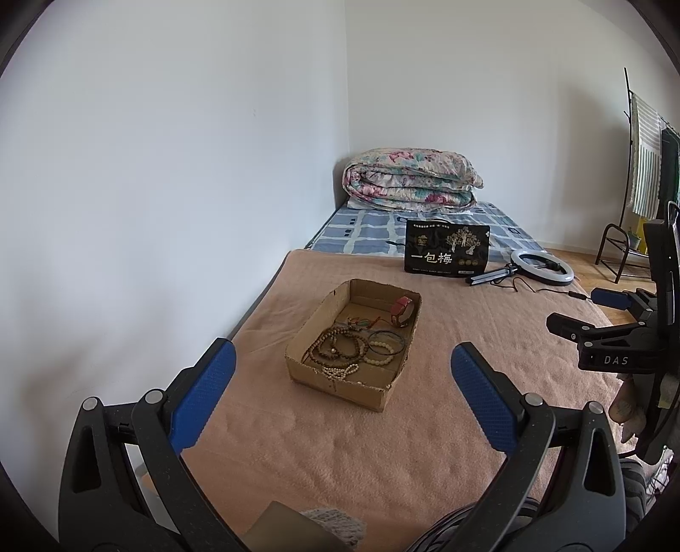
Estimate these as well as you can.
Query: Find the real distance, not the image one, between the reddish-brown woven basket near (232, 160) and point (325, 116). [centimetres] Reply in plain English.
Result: I can't spot any reddish-brown woven basket.
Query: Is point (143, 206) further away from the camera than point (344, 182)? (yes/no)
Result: no
